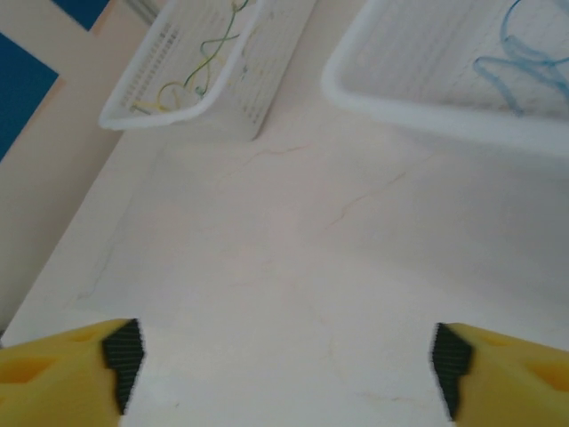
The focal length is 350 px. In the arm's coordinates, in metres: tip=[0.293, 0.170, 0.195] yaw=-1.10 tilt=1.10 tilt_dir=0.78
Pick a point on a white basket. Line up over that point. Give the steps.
White basket: pixel (247, 68)
Going straight down, the gripper lands at: (433, 389)
Error right in the picture ≈ -0.118 m
Error up in the picture ≈ 0.324 m
Picture right, in the arm's axes = (cos(yaw), sin(yaw)) = (cos(-1.10), sin(-1.10)) = (0.454, -0.891)
Picture up, in the arm's axes = (-sin(yaw), cos(yaw)) = (0.891, 0.454)
Move = error right × picture right + error up × picture up = -0.118 × (0.454, -0.891) + 0.324 × (0.891, 0.454) = (0.235, 0.252) m
New position = tip + move = (0.293, 0.170) + (0.235, 0.252) = (0.528, 0.422) m
Length of the move = √(0.235² + 0.252²) = 0.345 m
Lined up already (within 0.02 m)? 0.345 ≥ 0.02, so no
